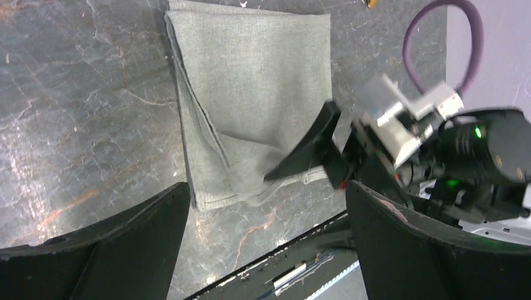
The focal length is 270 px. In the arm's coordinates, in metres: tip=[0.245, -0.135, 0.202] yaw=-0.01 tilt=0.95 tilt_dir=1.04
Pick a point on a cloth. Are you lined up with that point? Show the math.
Cloth: pixel (251, 53)
Spot straight below the gripper: (169, 153)
Gap right in the image ≈ 0.110 m
Gap up in the image ≈ 0.125 m
Image right, in the arm's axes = (cos(yaw), sin(yaw)) = (cos(-0.01), sin(-0.01)) = (1.000, -0.010)
Image up, in the arm's axes = (-sin(yaw), cos(yaw)) = (0.010, 1.000)
Move = gap right × image right + gap up × image up = 0.110 × (1.000, -0.010) + 0.125 × (0.010, 1.000) = (0.111, 0.124) m
Goal = tip + move = (0.245, -0.135) + (0.111, 0.124) = (0.356, -0.011) m
Distance to move = √(0.111² + 0.124²) = 0.166 m
Lined up (within 0.02 m)? 0.166 ≥ 0.02, so no
